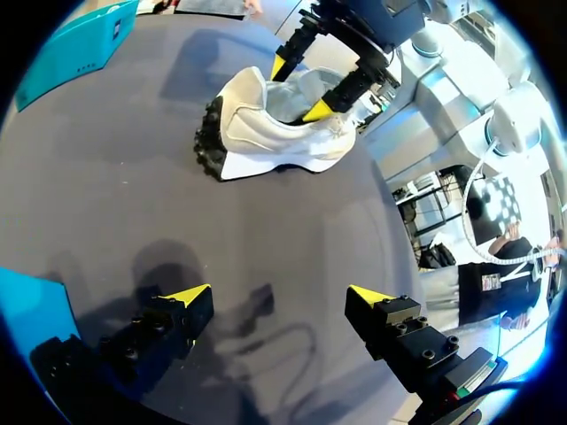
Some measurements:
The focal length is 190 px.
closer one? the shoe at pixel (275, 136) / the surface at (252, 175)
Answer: That's the shoe at pixel (275, 136).
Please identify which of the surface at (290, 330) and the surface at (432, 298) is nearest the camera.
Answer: the surface at (290, 330)
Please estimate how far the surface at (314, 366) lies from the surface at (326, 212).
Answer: Around 22.2 cm.
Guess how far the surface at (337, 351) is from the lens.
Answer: I'd say 20.4 cm.
